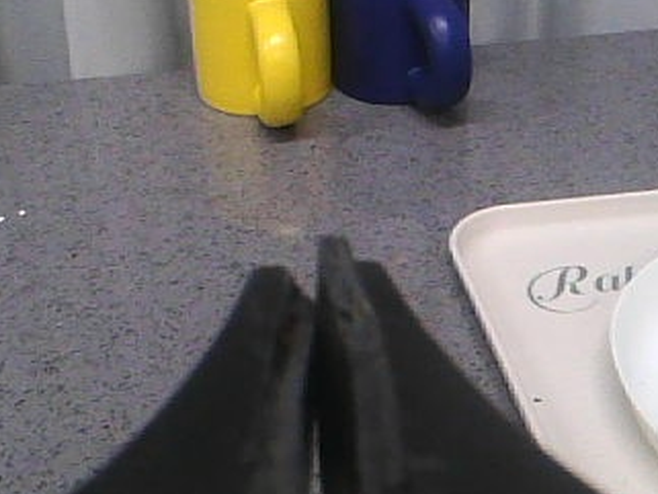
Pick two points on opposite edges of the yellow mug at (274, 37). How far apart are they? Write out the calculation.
Physical span ≈ 8.2 cm
Edges: (194, 42), (327, 35)
Apparent span = √((327 − 194)² + (42 − 35)²) = 133 px
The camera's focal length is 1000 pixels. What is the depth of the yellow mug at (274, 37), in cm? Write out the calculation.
Distance = focal length × physical span ÷ apparent span = 1000 × 8.2 ÷ 133 = 61.7 cm
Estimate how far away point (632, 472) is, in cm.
34.1
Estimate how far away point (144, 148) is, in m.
0.58
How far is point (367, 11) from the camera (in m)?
0.60
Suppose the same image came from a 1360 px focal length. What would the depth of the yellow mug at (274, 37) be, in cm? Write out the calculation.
Distance = focal length × physical span ÷ apparent span = 1360 × 8.2 ÷ 133 = 83.8 cm
